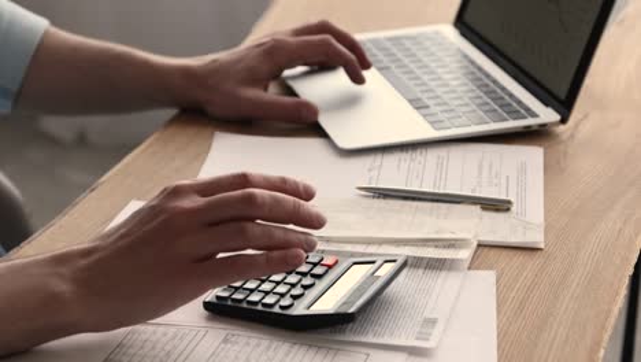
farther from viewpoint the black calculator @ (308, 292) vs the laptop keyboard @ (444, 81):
The laptop keyboard
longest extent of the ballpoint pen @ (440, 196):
0.13 meters
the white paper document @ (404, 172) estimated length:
0.29 meters
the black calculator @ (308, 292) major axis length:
0.15 meters
